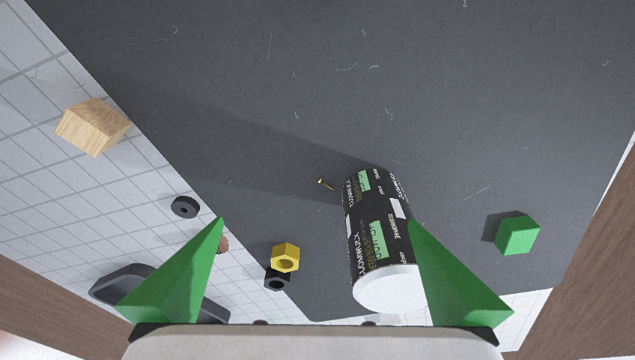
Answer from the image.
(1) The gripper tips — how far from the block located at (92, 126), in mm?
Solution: 206 millimeters
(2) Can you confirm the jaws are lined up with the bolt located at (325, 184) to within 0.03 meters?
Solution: no
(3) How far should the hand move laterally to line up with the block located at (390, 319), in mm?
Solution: right: 142 millimeters
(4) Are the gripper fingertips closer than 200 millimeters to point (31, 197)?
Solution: no
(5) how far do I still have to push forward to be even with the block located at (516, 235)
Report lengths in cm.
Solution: 9.0 centimeters
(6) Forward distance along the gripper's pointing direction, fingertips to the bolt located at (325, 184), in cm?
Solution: 11.2 centimeters
